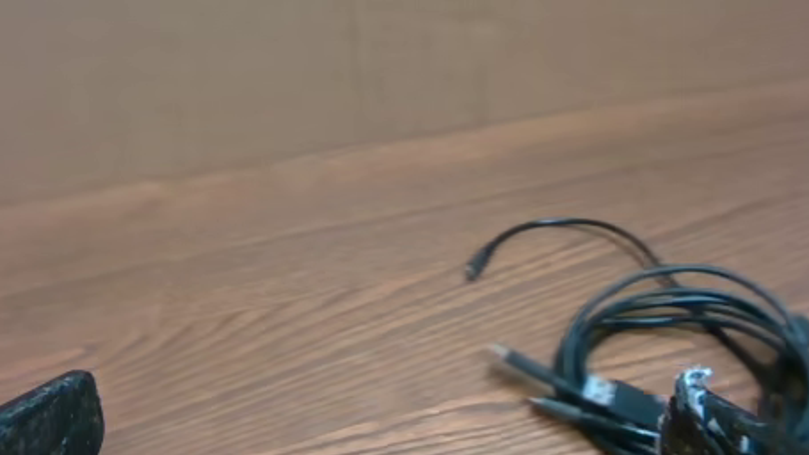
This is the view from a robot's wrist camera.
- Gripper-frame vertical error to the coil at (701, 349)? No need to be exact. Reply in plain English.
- You'd move 0.16m down.
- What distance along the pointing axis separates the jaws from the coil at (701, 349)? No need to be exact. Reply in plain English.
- I'd say 0.20m.
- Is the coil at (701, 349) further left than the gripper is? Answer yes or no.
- No
